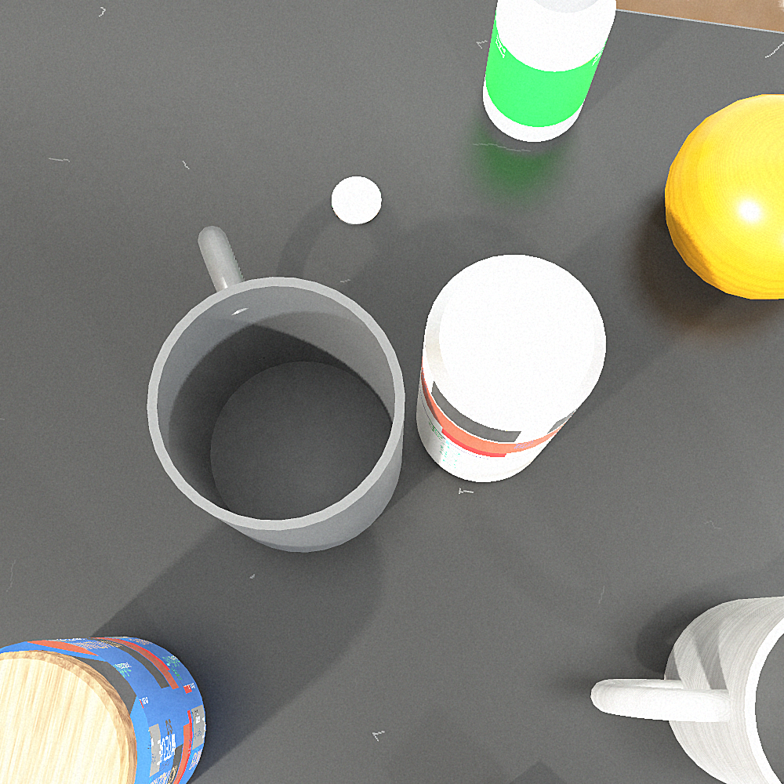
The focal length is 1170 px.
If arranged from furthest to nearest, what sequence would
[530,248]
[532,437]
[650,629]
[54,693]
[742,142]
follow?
[530,248] → [650,629] → [742,142] → [532,437] → [54,693]

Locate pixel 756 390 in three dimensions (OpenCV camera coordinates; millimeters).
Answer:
(147, 0, 472)

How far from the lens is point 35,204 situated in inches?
19.21

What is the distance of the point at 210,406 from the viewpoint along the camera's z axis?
1.460 ft

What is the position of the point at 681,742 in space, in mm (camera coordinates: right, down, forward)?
(109, 132, 440)

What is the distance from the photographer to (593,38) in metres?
0.417

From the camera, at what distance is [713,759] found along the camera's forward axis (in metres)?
0.400

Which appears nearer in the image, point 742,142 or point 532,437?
point 532,437

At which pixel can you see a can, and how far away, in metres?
(505, 364), 0.337 metres

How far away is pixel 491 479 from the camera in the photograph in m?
0.453

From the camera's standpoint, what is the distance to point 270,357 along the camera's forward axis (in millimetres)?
454

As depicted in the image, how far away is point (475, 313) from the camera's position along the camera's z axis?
1.116 ft

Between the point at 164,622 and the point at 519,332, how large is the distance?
0.660 feet

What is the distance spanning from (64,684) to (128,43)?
29.1 cm

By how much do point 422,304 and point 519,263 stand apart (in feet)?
0.453

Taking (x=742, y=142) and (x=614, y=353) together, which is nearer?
(x=742, y=142)

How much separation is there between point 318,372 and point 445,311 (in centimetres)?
13.8

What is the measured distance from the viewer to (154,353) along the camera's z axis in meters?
0.476

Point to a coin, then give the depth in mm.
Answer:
(356, 201), 486 mm
